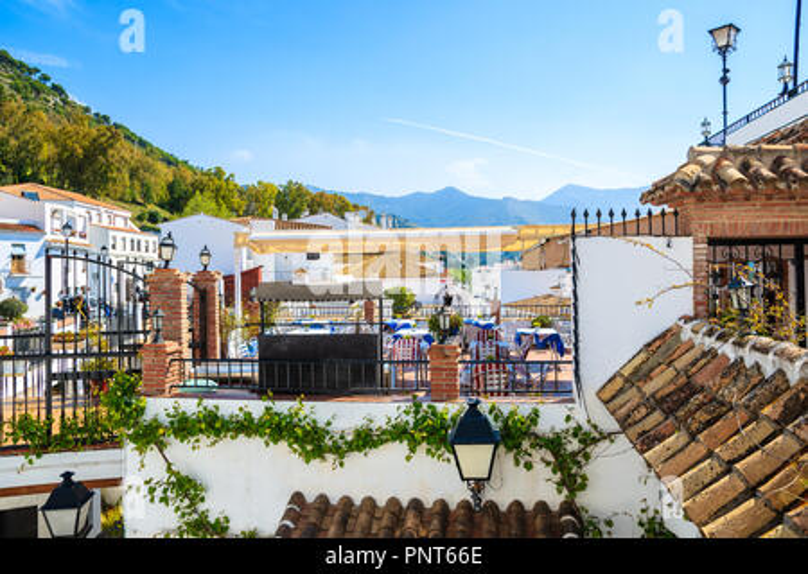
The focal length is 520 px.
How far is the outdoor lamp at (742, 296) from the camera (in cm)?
438.3
